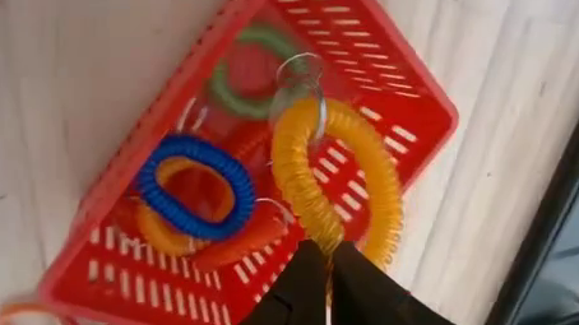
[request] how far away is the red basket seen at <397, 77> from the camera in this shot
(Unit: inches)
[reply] 7.2 inches.
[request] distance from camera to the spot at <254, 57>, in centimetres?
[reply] 19.1 centimetres.
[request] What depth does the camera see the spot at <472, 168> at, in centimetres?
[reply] 31.2 centimetres.
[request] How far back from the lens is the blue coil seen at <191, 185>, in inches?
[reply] 7.3 inches.
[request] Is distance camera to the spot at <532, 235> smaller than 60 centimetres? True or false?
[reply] True.
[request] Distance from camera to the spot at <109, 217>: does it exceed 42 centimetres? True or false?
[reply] False.
